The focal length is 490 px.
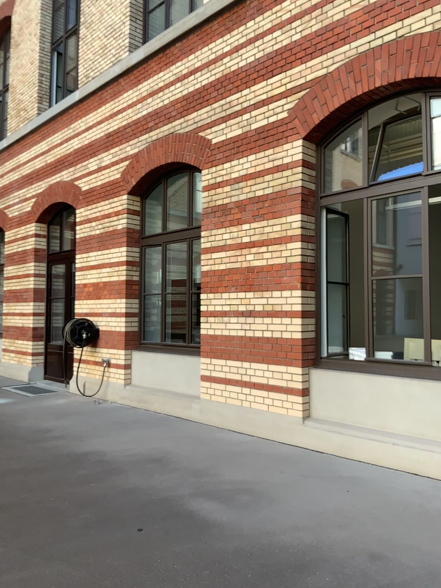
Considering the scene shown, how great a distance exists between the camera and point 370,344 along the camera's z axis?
477 centimetres

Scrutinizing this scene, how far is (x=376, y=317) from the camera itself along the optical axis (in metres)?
4.76

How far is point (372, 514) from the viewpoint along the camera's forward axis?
3.28 m

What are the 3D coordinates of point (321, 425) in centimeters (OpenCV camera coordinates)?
(98, 130, 484)

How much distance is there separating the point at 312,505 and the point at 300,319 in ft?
6.38

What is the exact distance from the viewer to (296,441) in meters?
4.86

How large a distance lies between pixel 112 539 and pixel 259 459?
1802mm

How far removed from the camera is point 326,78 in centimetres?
498

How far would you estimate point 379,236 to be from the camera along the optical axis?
186 inches

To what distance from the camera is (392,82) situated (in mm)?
4367

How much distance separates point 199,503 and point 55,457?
1716 millimetres

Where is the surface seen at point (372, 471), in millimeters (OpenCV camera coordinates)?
(1253, 1485, 4109)

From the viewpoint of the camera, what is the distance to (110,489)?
378 centimetres

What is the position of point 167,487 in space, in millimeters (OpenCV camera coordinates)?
(-416, 1507, 3826)

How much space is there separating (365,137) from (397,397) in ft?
8.39

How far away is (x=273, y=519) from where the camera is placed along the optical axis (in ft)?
10.6

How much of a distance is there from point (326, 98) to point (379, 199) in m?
1.15
